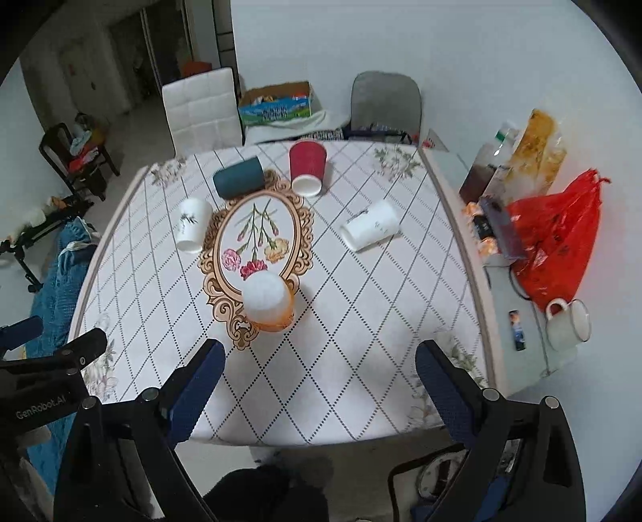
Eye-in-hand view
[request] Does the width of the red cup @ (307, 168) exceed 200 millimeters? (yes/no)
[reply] no
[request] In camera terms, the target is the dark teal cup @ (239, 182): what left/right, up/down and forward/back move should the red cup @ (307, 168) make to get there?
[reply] left: 141 millimeters, down: 23 millimeters, forward: 3 millimeters
